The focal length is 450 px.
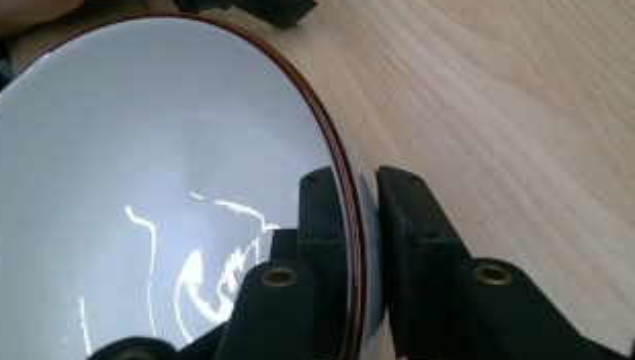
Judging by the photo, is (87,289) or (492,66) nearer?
(87,289)

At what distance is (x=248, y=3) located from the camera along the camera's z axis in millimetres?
226

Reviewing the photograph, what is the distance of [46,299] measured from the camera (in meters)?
0.163

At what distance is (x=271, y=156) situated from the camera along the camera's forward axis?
150mm

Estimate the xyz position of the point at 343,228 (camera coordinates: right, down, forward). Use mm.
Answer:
(5, 8, 79)

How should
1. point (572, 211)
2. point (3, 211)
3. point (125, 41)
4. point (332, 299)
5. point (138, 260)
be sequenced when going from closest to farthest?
point (332, 299) < point (125, 41) < point (3, 211) < point (138, 260) < point (572, 211)

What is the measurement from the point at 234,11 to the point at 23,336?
0.195 m

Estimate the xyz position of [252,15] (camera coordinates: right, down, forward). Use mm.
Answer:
(-34, -88, 234)

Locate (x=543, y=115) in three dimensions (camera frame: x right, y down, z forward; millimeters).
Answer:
(115, -33, 224)

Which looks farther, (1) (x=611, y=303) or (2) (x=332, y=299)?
(1) (x=611, y=303)

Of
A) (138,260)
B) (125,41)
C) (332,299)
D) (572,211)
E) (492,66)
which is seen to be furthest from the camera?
(492,66)

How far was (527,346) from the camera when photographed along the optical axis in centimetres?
5.4

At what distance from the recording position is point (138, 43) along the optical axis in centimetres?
12.6

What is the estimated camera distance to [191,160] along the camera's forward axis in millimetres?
167

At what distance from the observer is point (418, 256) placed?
75 millimetres

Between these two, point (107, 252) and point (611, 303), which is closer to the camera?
point (107, 252)

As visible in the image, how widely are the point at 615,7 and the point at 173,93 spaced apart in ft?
0.795

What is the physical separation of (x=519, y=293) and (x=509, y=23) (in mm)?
220

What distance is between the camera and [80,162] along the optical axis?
16.3cm

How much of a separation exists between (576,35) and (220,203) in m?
0.209

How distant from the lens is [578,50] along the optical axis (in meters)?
0.235

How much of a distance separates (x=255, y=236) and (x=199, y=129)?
0.144 ft

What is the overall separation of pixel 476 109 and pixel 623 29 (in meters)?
0.096
